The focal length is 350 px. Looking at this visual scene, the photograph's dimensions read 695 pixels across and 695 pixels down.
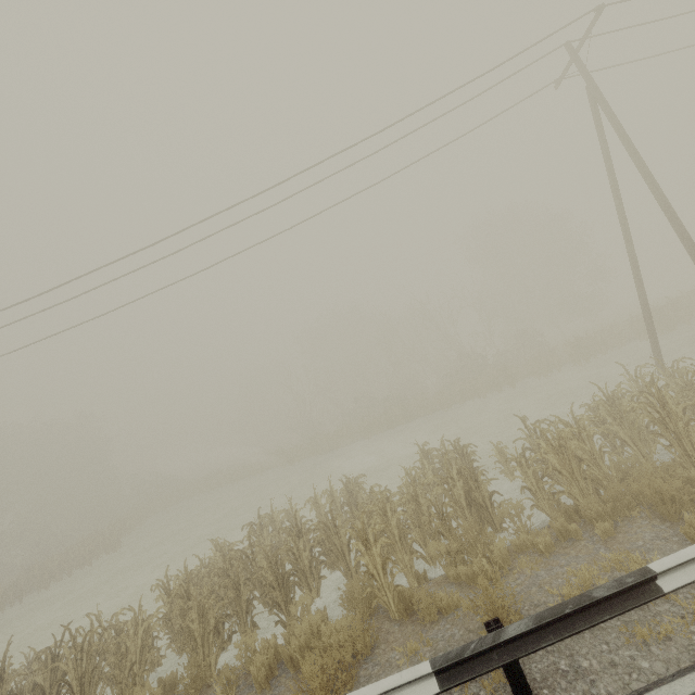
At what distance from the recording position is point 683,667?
3426mm

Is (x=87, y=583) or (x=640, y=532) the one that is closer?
(x=640, y=532)

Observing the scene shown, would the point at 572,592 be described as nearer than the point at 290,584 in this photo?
Yes

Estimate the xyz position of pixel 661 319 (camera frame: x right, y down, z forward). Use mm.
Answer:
(20059, -1767, 22172)

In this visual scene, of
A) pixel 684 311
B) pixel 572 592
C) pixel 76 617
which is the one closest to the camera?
pixel 572 592

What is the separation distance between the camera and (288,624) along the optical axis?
7.20m

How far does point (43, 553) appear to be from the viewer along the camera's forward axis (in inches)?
1336

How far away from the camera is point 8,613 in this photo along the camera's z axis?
67.9 ft

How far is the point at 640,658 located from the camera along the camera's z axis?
3.69m

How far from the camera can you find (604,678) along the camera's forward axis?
3.63 meters

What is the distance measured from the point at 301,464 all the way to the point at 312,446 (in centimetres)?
203

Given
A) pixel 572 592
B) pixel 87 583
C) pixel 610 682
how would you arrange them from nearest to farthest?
pixel 610 682
pixel 572 592
pixel 87 583

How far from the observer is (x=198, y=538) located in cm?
2064

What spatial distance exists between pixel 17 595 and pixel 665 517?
1279 inches

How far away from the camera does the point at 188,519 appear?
28344 millimetres

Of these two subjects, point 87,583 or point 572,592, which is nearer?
point 572,592

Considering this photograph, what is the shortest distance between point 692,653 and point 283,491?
73.7 ft

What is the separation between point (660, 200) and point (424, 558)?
520 inches

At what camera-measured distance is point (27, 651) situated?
13703 mm

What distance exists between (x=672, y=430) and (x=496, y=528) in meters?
3.85
